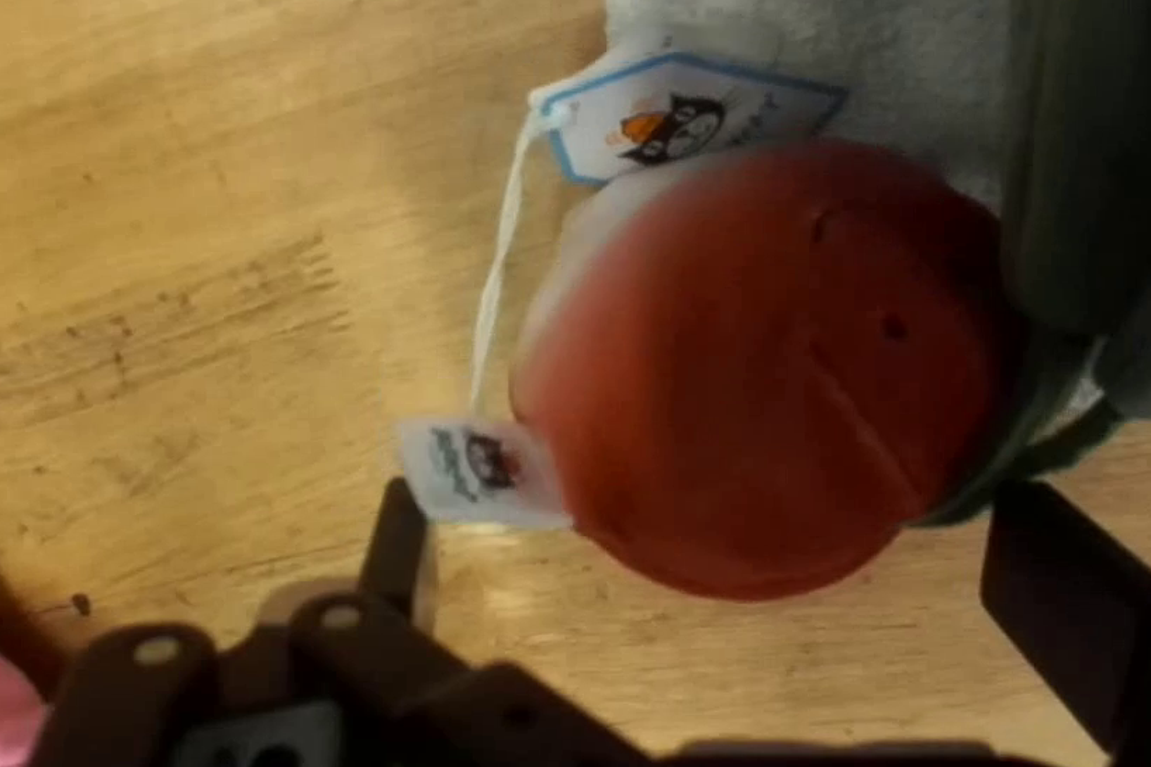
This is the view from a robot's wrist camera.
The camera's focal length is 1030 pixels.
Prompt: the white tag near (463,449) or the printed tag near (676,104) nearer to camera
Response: The white tag.

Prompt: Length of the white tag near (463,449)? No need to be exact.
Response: 0.02 m.

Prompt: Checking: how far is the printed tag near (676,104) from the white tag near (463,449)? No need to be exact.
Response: 0.07 m.

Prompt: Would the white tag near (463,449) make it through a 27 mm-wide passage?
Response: Yes.

